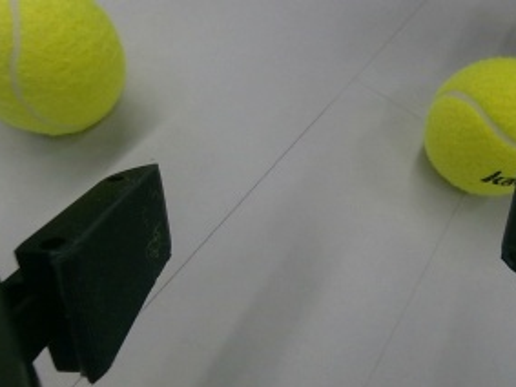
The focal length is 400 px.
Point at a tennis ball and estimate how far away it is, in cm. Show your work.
Pixel: (498, 117)
Endpoints: (497, 59), (497, 194)
Apparent span = 194 - 59 = 135 px
Actual span: about 6.3 cm
Distance from the camera = focal length * actual span / apparent span = 400 * 6.3 / 135 = 18.7 cm
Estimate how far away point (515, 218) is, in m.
0.094
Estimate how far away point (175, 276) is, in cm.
16.8
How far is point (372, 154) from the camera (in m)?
0.222
